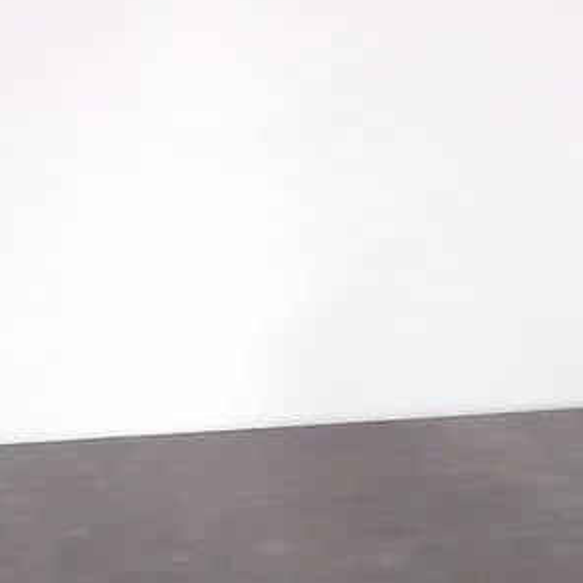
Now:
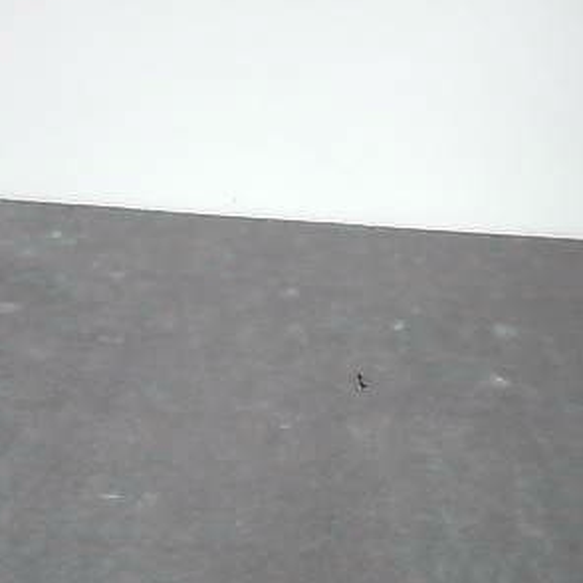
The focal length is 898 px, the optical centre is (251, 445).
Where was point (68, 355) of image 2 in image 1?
out of view
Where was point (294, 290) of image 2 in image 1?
[80, 526]
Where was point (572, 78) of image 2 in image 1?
[296, 296]
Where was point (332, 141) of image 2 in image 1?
[99, 370]
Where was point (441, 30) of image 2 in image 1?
[178, 271]
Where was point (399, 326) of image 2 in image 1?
[177, 553]
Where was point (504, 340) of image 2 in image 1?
[269, 552]
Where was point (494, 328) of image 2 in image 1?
[260, 540]
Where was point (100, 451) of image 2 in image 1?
out of view
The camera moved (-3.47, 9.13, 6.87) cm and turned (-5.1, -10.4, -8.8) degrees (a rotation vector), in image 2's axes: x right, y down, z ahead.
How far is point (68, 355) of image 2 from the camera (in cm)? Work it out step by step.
In image 1: out of view, so can't triangulate
Depth ≈ 48.0 cm
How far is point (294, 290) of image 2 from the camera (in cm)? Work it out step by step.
In image 1: (80, 526)
Lens distortion: small
Without the rotation = (80, 526) rotated by (5.1, 10.4, 8.8) degrees = (241, 431)
Shift in y = 431 − 290 = 141 px
Pixels from centre = 431 − 445 = -14 px
Depth = (focal length × move down − pixels from centre × move ahead) ÷ shift = (898 × 9.13 − (-14) × 6.87) ÷ 141 = (8198.74 − (-96.18)) ÷ 141 = 8294.92 ÷ 141 = 58.8 cm
